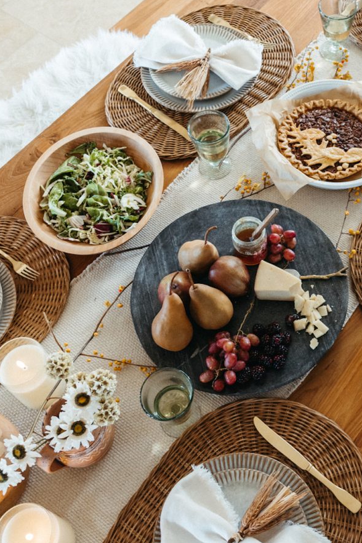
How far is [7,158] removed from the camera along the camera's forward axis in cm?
225

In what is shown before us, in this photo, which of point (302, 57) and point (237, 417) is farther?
point (302, 57)

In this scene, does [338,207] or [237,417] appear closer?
[237,417]

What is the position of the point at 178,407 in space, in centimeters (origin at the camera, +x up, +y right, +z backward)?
(-26, -1, -111)

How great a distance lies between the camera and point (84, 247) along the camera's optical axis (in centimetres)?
128

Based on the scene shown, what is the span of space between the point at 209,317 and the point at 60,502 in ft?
1.46

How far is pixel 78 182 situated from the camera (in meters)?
1.37

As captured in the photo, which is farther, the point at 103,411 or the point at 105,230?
the point at 105,230

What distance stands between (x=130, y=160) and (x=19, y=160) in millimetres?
344

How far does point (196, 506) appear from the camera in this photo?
0.96 metres

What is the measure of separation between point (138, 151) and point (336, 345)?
0.65 meters

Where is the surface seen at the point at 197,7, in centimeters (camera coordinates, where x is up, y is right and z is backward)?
(80, 5, -175)

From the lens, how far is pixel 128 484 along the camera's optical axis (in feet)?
3.57

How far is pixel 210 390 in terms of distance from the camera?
1100 mm

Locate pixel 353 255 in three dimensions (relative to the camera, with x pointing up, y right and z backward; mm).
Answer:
(34, 370, -1239)

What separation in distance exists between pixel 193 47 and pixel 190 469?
3.50 ft

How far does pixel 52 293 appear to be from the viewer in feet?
4.32

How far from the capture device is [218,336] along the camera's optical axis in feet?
3.69

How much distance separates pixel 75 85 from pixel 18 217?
115cm

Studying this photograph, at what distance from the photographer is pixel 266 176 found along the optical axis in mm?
1388

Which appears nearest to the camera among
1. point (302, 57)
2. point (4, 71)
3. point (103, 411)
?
point (103, 411)

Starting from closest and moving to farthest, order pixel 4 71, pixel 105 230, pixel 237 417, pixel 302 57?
pixel 237 417
pixel 105 230
pixel 302 57
pixel 4 71

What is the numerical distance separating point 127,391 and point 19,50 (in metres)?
2.50
